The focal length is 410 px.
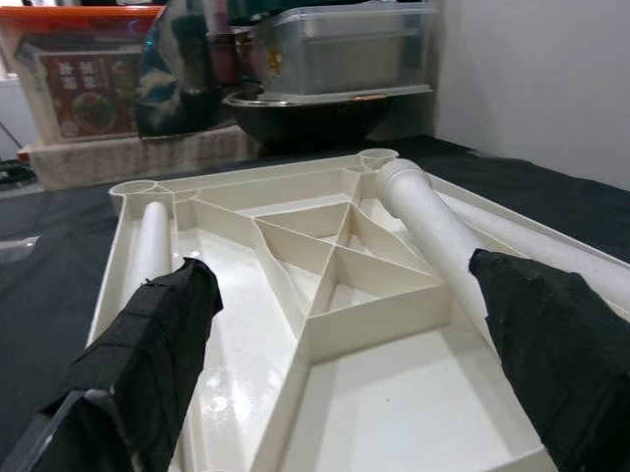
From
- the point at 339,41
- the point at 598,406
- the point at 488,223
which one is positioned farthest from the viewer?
the point at 339,41

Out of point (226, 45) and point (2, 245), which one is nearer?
point (2, 245)

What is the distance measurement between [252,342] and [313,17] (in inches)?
22.59

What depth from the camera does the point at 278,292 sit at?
0.276 m

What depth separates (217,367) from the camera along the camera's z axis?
0.220m

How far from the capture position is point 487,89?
64.3 cm

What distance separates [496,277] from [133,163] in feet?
3.180

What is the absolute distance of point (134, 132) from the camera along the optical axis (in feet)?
3.035

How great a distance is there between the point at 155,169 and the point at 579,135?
0.832 metres

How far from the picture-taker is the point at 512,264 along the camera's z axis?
85 millimetres

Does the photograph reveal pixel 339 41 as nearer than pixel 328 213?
No

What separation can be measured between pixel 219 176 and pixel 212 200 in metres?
0.028

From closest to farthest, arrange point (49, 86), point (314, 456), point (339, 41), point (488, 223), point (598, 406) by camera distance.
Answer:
point (598, 406) < point (314, 456) < point (488, 223) < point (339, 41) < point (49, 86)

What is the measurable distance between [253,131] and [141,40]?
0.342 m

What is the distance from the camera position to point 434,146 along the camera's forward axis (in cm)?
70.7

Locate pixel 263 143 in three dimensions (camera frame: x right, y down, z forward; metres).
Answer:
(-0.099, -0.180, 0.796)

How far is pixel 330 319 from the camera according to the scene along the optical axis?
0.714ft

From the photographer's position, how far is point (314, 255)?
30.4 cm

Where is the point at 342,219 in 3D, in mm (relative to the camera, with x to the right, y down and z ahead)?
(24, -15, 359)

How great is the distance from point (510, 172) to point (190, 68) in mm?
741

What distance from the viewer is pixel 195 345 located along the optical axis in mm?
89

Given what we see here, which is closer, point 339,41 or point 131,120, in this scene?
point 339,41

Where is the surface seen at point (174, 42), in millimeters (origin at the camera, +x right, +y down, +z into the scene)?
(-309, -429, 900)
